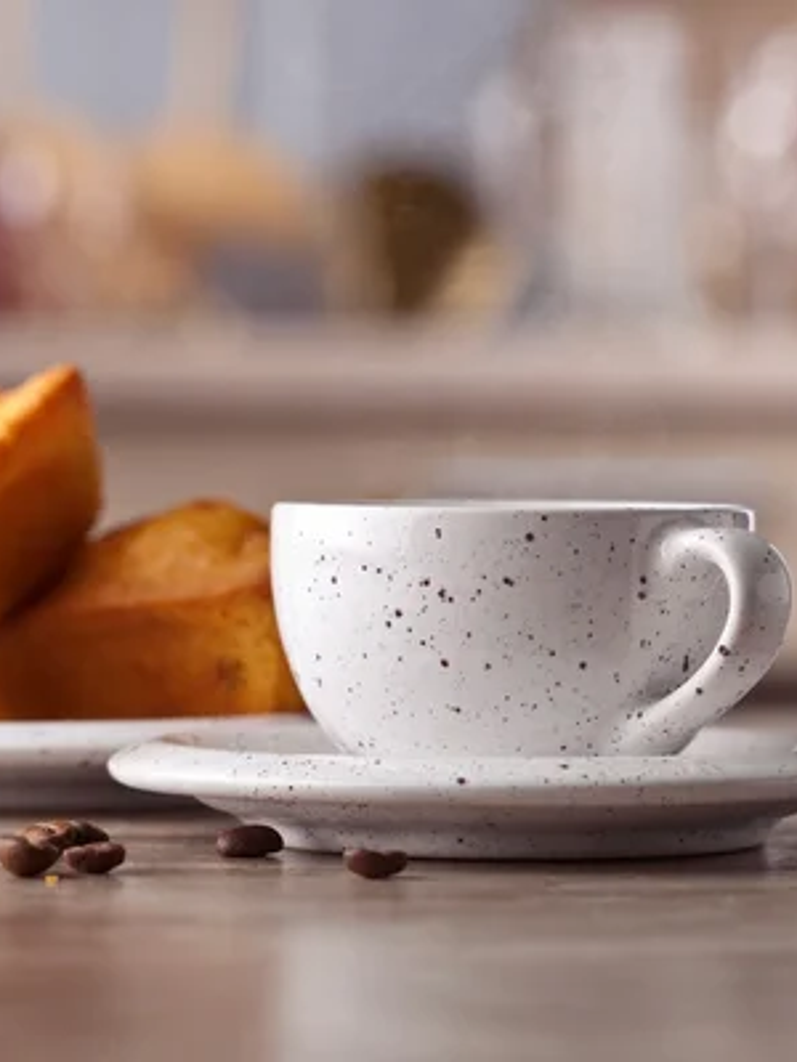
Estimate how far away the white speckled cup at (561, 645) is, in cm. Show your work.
Opposite edges: (276, 626), (787, 626)
True size ≈ 9.6 cm
Apparent size = 787 − 276 = 511 px
Focal length ≈ 4430 px
Distance from the camera = focal length × true size / apparent size = 4430 × 9.6 / 511 = 83.2 cm
